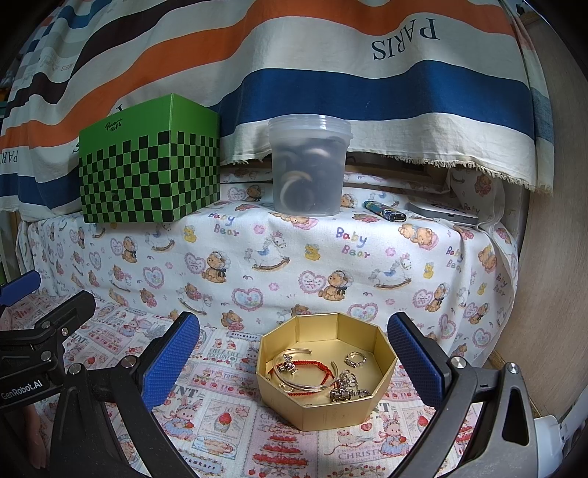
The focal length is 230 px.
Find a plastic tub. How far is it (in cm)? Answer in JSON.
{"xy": [309, 164], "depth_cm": 21.2}
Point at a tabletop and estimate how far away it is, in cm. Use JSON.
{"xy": [227, 434], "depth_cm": 12.7}
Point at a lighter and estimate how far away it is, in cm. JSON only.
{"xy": [384, 212], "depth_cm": 23.5}
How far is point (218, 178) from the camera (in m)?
0.31
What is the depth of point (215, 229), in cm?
22.3
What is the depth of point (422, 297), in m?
0.22
